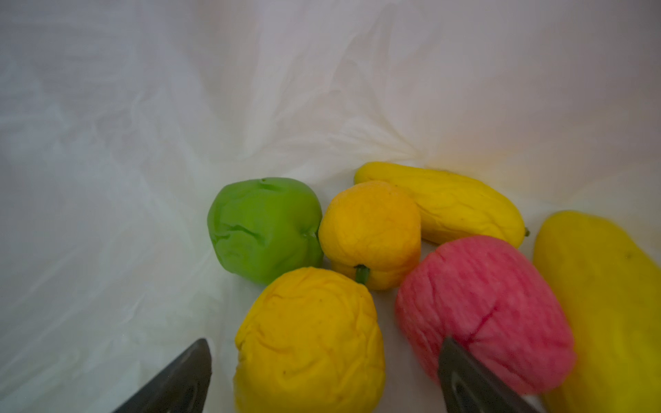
(1) Which direction along each gripper axis, and how far, to get the fingertips on the yellow fruit located at [464, 208]?
Solution: right 3.8 in; up 0.9 in; forward 3.0 in
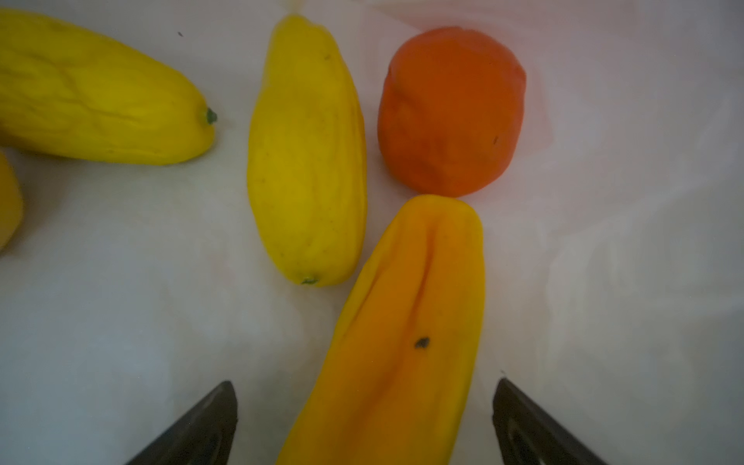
(2) Which direction along each gripper axis, and how far, to get the fingertips on the plastic bag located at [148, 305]?
Solution: left 3.6 in; up 0.7 in; forward 1.1 in
